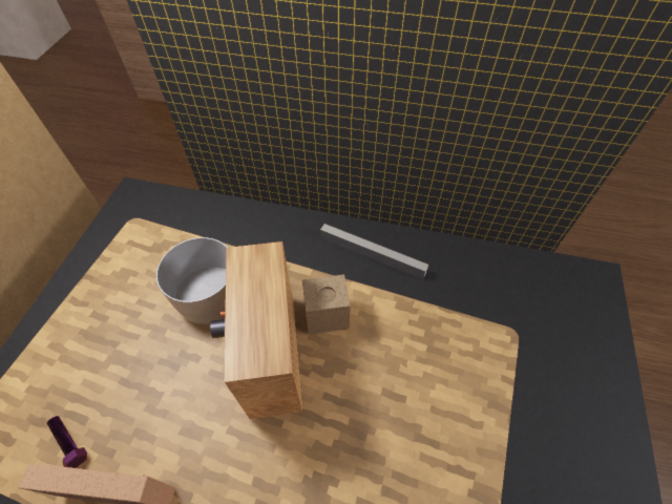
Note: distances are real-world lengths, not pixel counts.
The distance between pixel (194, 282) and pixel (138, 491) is 320 millimetres.
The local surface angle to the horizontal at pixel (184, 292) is 1 degree.
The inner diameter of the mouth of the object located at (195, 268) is 109 millimetres.
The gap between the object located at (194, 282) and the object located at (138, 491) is 215 millimetres.
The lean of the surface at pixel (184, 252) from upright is 1 degree.
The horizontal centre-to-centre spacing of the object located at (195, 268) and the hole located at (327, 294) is 196 millimetres.
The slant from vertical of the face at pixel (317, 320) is 0 degrees.
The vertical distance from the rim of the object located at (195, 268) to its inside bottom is 74 millimetres.
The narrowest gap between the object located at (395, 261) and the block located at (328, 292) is 92 millimetres.
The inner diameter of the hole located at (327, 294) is 26 millimetres.
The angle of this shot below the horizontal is 55 degrees.
